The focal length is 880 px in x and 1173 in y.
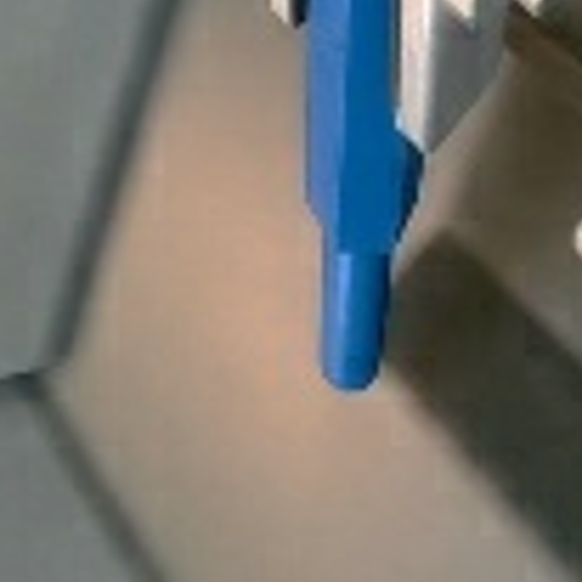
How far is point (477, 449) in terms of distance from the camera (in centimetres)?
23.8

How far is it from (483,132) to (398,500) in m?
0.097

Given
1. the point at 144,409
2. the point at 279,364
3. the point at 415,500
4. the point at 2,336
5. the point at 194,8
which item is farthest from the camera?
the point at 2,336

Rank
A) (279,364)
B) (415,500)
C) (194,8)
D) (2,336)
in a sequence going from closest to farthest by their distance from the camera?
(415,500) < (279,364) < (194,8) < (2,336)

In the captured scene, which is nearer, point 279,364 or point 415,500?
point 415,500

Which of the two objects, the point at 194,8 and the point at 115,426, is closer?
the point at 194,8

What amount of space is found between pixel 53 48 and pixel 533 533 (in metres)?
0.243

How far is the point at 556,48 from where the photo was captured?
0.208m

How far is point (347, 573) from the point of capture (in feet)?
1.030

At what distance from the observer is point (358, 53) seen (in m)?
0.144

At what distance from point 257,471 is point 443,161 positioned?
0.119 m

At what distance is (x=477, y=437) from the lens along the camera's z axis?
0.240 meters

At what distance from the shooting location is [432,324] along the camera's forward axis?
25.8cm

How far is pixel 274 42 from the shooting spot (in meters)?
0.327

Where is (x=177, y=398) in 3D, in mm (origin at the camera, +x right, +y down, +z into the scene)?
(-46, 33, 367)

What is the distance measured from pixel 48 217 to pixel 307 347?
0.136 metres

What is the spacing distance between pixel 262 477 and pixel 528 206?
0.135 m

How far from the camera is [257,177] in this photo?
33.5cm

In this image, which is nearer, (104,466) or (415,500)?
(415,500)

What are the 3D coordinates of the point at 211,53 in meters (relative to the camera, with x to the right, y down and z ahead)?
(-0.031, -0.071, 0.349)

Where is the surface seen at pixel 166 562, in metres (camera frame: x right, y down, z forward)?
(-0.051, 0.084, 0.375)

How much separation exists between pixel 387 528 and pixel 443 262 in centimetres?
7.6

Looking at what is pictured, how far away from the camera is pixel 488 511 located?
0.908ft
